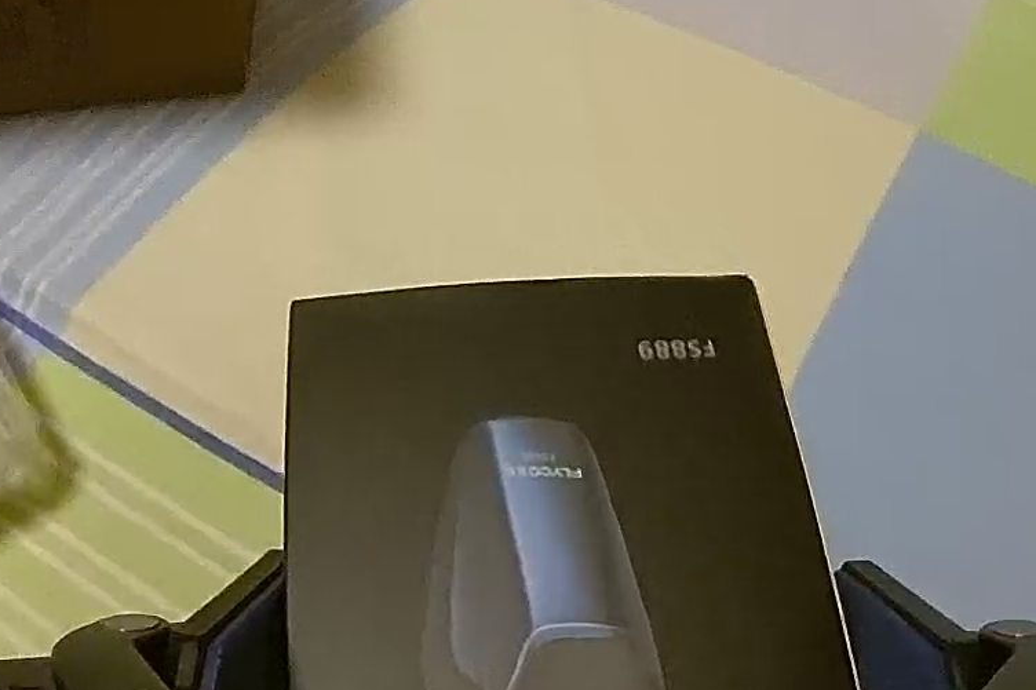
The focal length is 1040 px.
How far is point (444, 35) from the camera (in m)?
0.28
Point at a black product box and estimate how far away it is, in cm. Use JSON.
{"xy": [571, 621], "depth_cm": 11.6}
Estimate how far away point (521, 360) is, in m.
0.15
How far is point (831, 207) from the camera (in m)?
0.26
